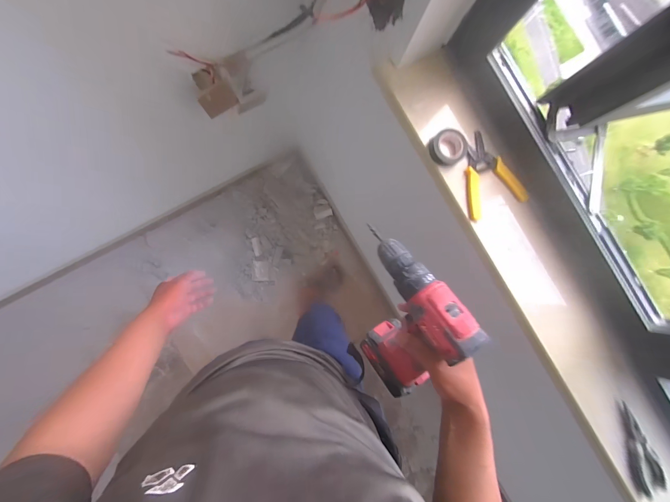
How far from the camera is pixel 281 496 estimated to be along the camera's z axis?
0.21 m

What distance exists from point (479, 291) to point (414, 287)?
30.6 centimetres

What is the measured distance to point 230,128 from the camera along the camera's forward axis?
1192mm

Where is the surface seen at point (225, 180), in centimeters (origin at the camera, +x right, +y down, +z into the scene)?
(-49.0, -31.6, 127.4)

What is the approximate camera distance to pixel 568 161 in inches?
19.34

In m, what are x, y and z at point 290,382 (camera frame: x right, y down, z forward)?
(-0.055, 0.165, 0.356)

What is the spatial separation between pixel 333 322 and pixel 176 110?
37.59 inches

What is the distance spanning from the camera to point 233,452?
0.24m

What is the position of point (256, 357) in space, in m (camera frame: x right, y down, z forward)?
(-0.124, 0.168, 0.449)

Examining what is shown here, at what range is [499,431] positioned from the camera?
1.35 metres

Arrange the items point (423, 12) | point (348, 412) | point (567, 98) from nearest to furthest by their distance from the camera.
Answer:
1. point (348, 412)
2. point (423, 12)
3. point (567, 98)

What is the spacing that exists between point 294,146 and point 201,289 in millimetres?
921

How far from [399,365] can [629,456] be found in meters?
0.43

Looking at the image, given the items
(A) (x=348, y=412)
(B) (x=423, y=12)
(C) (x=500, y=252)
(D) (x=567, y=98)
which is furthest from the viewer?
(C) (x=500, y=252)

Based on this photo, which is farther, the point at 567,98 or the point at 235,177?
the point at 235,177

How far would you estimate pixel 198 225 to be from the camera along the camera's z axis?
1.27 metres

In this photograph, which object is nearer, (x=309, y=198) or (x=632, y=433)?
(x=632, y=433)

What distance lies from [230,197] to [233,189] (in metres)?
0.04

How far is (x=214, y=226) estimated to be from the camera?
1279mm

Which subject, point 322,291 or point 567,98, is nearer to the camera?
point 567,98

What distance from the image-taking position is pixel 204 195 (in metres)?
1.27

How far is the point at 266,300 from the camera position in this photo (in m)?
1.31

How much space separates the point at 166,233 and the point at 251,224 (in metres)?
0.37
